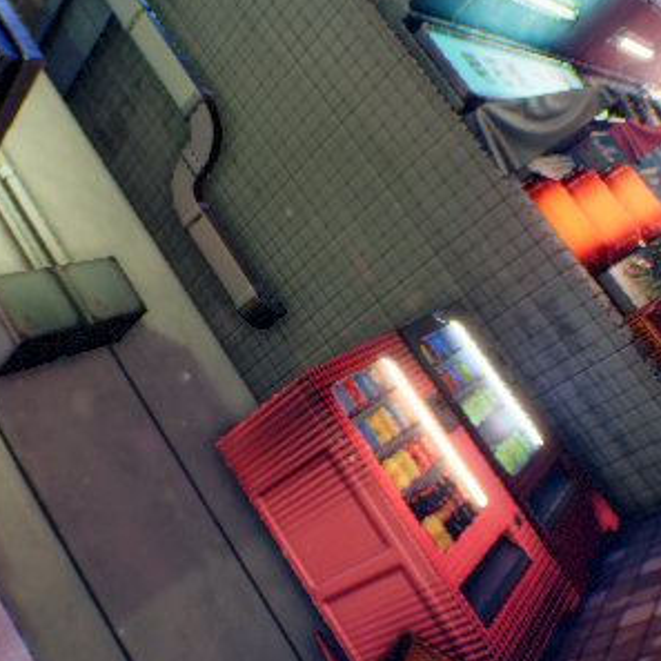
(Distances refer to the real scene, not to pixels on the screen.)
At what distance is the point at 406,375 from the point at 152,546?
6.28 feet

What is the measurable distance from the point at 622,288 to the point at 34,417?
22.3ft

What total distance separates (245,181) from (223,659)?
443 cm

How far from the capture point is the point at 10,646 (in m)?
2.17

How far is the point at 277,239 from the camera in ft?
22.2

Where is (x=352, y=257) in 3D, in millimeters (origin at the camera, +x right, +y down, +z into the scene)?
(170, -641, 6367)

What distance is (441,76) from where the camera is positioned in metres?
5.68

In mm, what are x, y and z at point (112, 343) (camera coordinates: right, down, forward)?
(-1385, 89, 4376)

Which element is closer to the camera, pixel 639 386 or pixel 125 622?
pixel 125 622

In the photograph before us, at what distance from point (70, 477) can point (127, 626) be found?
0.82m

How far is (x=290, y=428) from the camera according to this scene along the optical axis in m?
4.10

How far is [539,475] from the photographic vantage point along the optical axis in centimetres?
512

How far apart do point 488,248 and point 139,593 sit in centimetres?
366

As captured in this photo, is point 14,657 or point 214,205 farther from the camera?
point 214,205

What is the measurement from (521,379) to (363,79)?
276 centimetres

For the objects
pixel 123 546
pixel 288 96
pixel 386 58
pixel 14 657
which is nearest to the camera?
pixel 14 657

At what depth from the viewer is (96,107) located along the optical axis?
7634 mm

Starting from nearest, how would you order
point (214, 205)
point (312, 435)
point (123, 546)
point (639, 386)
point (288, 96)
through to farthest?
point (123, 546) → point (312, 435) → point (639, 386) → point (288, 96) → point (214, 205)

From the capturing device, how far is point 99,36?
735 centimetres

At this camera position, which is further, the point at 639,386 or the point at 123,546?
the point at 639,386

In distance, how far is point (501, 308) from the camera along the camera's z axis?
227 inches

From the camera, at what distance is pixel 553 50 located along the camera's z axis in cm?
894

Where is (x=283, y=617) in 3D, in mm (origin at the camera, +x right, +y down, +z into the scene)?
(-288, 1687, 4127)
